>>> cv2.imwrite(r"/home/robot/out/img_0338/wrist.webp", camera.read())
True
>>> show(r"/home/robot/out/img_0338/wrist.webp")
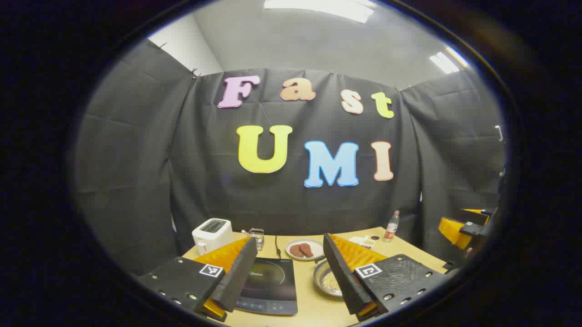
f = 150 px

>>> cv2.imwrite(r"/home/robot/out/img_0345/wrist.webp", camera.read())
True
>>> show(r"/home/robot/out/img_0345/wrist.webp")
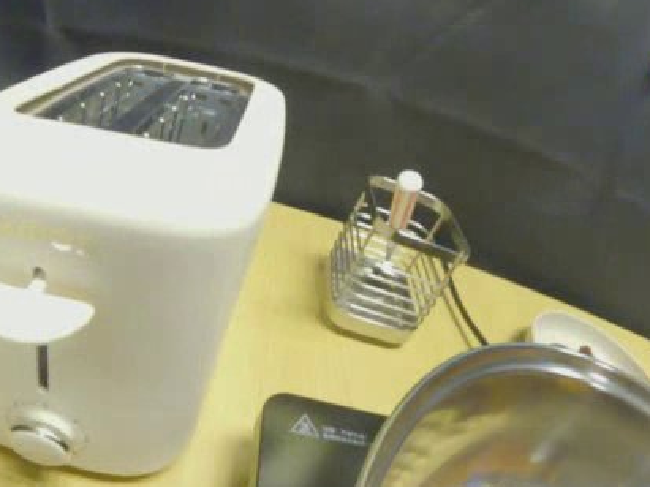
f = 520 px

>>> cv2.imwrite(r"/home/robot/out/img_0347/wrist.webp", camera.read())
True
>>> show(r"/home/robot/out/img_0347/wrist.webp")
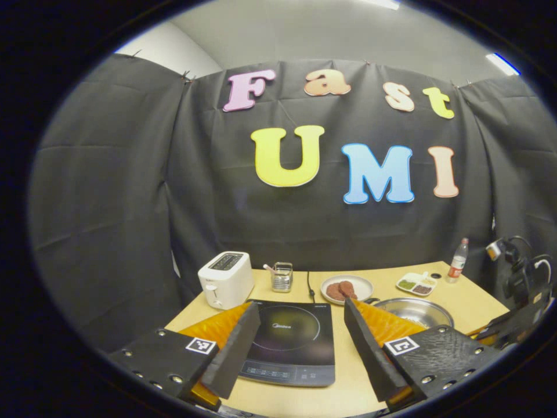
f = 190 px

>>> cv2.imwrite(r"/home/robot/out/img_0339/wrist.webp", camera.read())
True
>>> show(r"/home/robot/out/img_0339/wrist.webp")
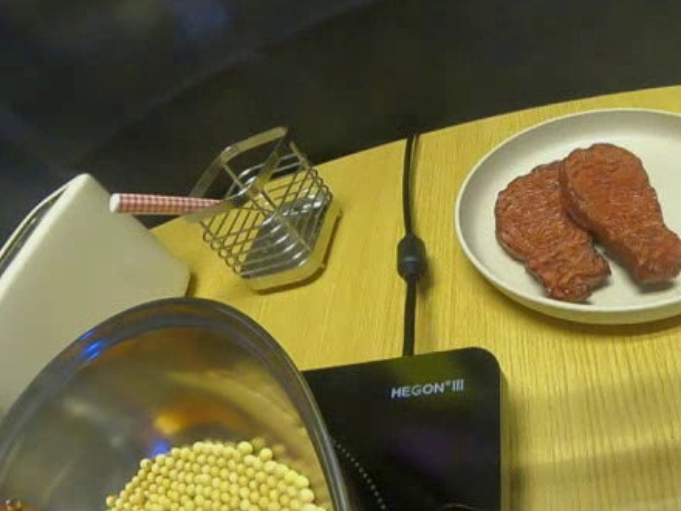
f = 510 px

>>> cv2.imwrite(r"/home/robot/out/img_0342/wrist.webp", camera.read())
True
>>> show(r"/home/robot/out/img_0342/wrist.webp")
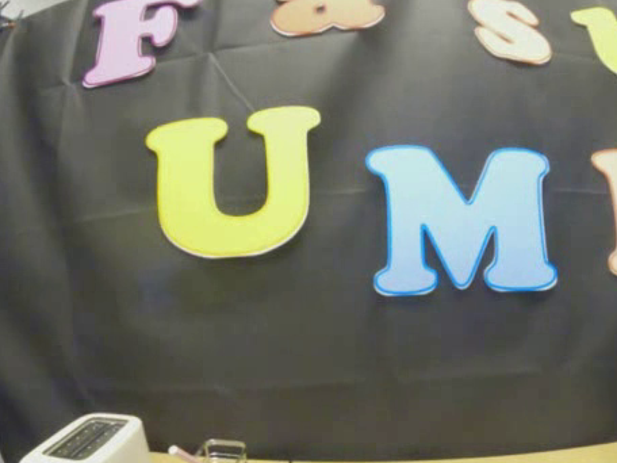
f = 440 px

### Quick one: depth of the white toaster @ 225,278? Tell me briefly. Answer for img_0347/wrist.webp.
Estimated at 55.1 cm.

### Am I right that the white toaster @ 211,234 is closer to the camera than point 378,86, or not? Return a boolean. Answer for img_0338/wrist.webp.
true

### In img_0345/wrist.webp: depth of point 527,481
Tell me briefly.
21.5 cm.

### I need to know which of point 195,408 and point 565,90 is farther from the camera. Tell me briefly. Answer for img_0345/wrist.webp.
Probably point 565,90.

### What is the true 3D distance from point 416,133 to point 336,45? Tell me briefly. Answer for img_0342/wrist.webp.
Looks like 27.8 cm.

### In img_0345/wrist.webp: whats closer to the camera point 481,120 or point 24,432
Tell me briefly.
Point 24,432.

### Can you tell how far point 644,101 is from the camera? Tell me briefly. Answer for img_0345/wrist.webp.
The camera is 52.2 cm from point 644,101.

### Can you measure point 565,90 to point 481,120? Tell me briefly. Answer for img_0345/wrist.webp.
Around 11.6 cm.

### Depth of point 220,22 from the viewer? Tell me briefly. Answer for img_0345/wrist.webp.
It's roughly 46.4 cm from the lens.

